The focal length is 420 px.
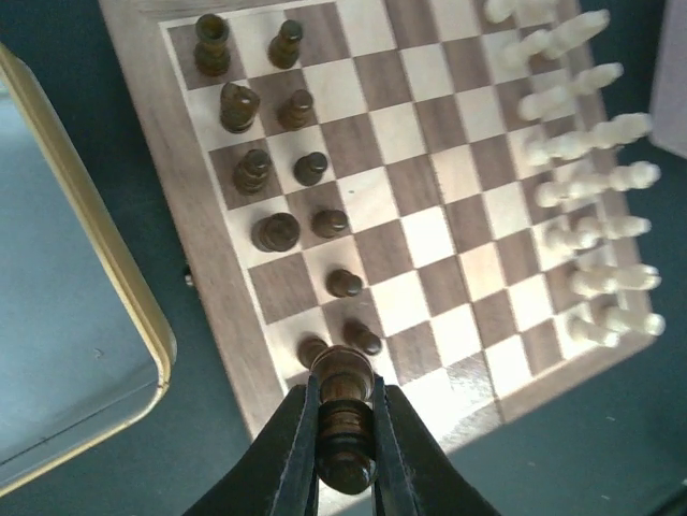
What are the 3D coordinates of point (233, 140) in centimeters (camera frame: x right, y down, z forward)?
(-5.6, -6.1, 21.1)

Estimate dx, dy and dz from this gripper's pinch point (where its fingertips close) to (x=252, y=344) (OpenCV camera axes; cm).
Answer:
(-4.8, 0.9, 11.9)

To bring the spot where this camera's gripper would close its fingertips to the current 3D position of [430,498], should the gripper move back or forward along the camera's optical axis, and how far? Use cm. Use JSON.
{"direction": "back", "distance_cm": 4.5}

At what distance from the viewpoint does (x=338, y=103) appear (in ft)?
0.744

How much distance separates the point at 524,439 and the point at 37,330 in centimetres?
30.8

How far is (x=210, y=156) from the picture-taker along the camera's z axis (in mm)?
207

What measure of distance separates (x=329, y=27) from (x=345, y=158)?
0.071 m

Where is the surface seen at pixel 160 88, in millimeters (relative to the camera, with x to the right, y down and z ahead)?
(-88, -82, 200)

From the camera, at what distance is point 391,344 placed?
0.238 m

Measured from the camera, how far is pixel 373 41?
9.15 inches

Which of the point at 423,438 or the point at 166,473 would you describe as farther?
the point at 166,473

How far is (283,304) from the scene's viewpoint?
219mm

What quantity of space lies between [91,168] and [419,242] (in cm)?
17.8

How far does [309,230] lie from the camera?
0.731ft

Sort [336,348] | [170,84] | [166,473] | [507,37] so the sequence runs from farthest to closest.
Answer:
1. [507,37]
2. [166,473]
3. [170,84]
4. [336,348]

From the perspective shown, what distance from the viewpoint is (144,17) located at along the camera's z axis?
0.197 meters

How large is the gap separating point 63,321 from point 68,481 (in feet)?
0.265

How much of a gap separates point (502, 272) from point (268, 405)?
159 millimetres

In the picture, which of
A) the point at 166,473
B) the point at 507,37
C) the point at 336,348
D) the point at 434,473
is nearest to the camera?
the point at 434,473

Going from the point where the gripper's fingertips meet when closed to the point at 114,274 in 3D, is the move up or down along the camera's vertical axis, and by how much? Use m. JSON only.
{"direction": "up", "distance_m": 0.028}

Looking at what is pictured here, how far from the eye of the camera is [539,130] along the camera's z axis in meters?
0.269

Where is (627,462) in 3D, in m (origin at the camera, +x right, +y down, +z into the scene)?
(0.223, 0.159, 0.329)

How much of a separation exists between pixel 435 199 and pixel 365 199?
0.043 metres

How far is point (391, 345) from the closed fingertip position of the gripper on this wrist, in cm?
14.5

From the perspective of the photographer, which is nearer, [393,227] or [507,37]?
[393,227]

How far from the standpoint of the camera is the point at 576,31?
0.804 ft
